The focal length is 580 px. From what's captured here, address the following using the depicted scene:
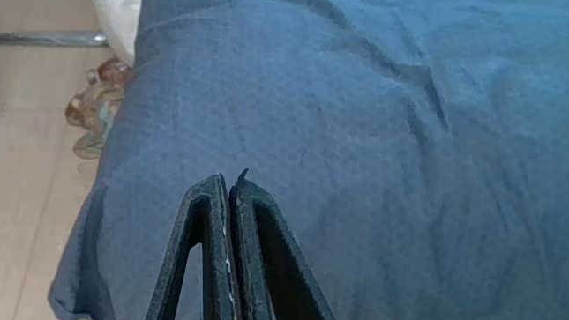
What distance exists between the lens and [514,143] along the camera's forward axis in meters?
0.39

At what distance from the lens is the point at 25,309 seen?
0.94 m

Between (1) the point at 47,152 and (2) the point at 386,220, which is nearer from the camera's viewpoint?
(2) the point at 386,220

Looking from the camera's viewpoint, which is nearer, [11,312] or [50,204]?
[11,312]

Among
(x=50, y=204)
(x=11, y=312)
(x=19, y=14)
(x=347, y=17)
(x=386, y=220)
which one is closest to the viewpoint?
(x=386, y=220)

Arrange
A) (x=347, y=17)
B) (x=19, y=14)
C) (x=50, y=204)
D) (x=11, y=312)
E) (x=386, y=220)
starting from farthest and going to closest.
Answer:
(x=19, y=14), (x=50, y=204), (x=11, y=312), (x=347, y=17), (x=386, y=220)

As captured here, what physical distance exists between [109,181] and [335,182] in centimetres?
15.1

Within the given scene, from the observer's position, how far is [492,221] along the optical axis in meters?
0.38

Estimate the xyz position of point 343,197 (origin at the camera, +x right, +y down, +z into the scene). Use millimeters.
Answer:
(36, 25, 374)

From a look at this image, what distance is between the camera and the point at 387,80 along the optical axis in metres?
0.41

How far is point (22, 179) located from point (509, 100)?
39.60 inches

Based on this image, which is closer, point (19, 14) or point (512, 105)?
point (512, 105)

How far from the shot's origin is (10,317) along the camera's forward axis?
0.93 meters

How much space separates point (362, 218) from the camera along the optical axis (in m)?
0.38

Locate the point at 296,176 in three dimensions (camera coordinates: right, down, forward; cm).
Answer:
(0.7, 1.1, 37.5)

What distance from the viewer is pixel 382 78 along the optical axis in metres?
0.41

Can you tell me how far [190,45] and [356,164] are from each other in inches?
6.14

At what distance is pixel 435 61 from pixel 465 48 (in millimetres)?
28

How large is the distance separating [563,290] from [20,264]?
91.4 cm

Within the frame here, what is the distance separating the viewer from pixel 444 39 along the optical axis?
44.1 cm

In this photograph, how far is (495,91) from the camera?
0.41 metres

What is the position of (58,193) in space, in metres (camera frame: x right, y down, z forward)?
(-0.462, 0.067, 1.115)

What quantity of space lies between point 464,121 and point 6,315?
86.6cm
